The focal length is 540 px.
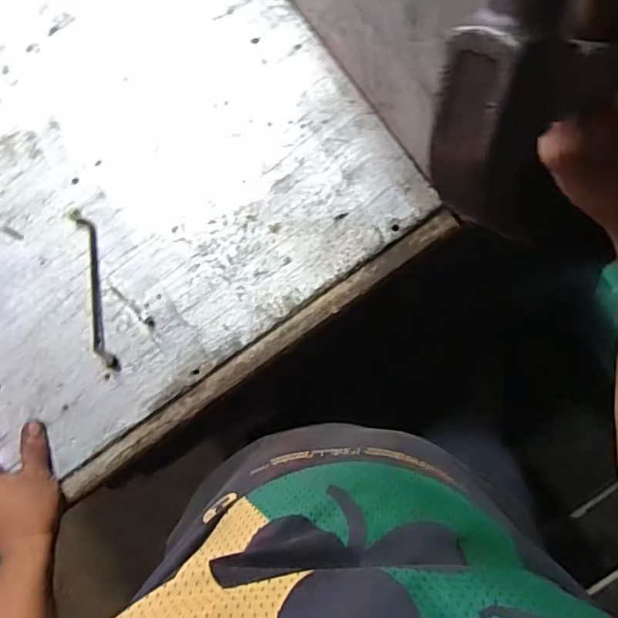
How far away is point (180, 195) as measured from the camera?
62.2cm

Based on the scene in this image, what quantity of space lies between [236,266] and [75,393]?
23.7 cm

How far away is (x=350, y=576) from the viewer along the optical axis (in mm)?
257

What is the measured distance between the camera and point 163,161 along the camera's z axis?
0.632 meters

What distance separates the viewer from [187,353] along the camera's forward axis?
0.601 m

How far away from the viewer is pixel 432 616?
238mm

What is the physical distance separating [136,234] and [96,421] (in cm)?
21.9

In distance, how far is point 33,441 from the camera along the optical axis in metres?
0.601

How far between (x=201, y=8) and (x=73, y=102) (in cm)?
19.3

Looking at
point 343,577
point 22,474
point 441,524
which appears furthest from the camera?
point 22,474

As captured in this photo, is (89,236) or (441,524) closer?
(441,524)

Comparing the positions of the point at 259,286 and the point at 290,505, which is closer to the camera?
the point at 290,505

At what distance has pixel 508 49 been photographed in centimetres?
15.3

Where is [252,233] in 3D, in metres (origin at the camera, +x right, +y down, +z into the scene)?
(-0.064, -0.085, 0.604)

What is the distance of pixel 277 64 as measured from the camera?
2.044ft

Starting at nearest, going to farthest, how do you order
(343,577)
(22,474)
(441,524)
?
(343,577) → (441,524) → (22,474)

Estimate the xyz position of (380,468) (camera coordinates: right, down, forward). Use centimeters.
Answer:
(4.7, 10.5, 35.2)

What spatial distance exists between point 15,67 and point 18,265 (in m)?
0.255

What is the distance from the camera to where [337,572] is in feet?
0.858

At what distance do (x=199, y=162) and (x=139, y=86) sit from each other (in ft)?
0.429

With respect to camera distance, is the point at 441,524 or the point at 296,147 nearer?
the point at 441,524

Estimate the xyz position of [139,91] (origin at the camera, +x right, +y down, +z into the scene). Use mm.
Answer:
(-205, -263, 648)

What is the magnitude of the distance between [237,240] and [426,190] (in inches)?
8.46
